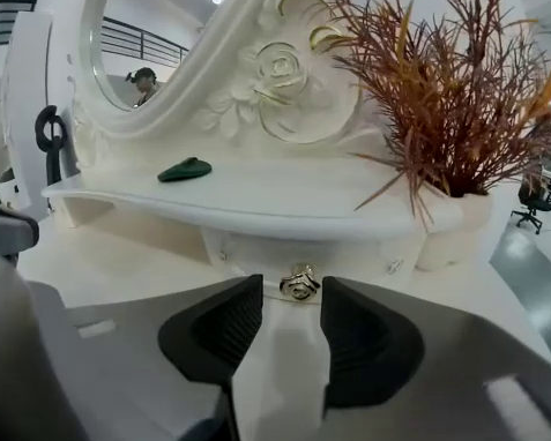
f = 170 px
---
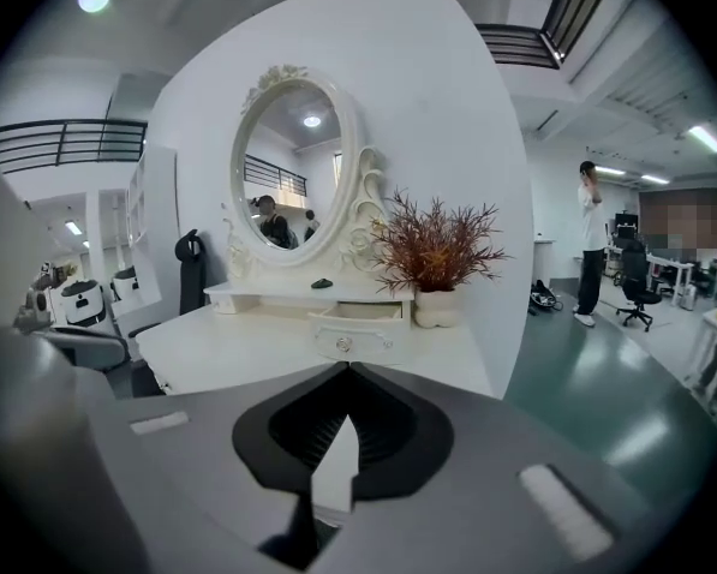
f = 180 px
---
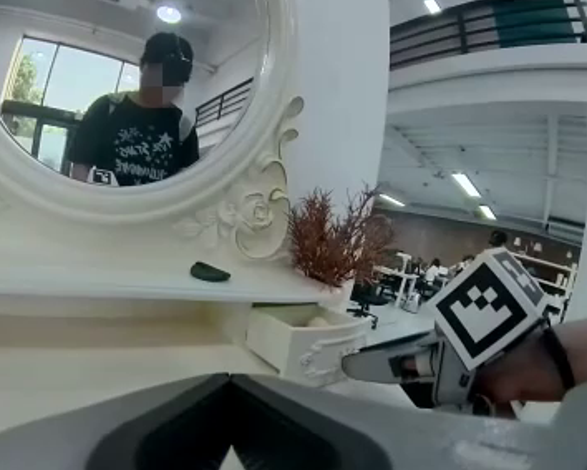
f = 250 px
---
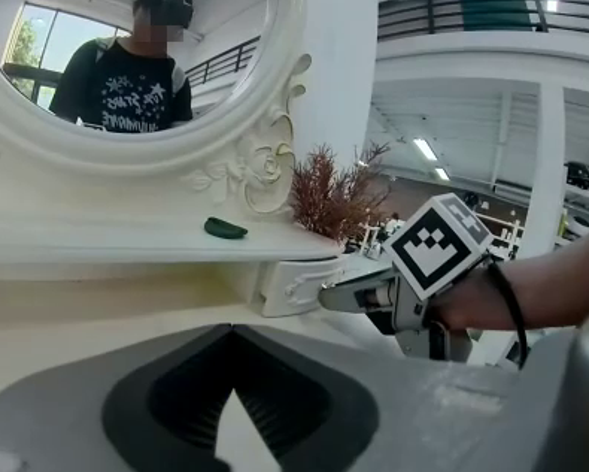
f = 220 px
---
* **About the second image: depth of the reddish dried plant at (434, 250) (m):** 0.324
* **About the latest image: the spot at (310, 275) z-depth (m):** 0.322
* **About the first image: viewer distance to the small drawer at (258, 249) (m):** 0.119
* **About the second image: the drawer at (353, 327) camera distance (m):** 0.283
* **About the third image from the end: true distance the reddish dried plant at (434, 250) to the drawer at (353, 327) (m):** 0.204
